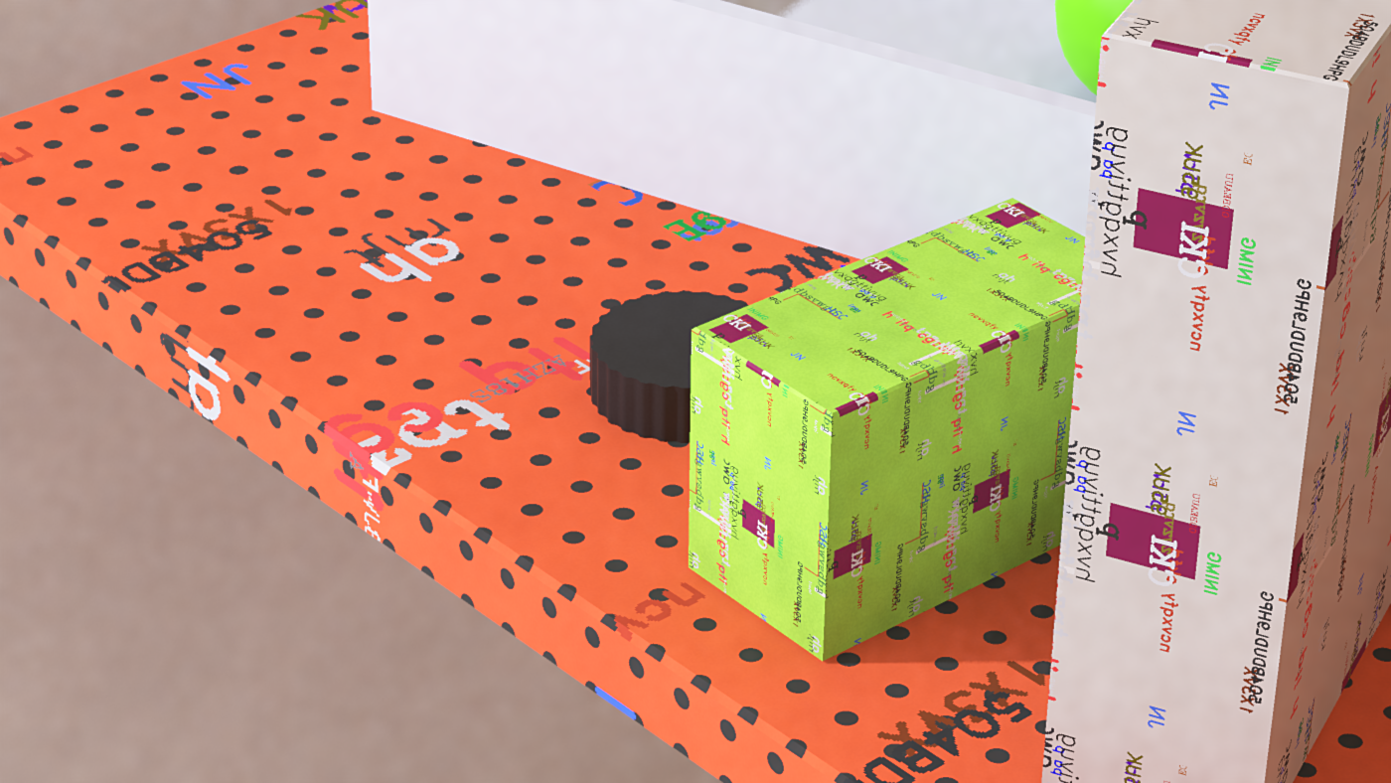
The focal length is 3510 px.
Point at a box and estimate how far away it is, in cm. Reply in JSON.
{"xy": [887, 428], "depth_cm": 94.2}
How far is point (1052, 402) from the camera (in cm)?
98.5
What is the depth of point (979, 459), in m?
0.974
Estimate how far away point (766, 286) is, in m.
1.143
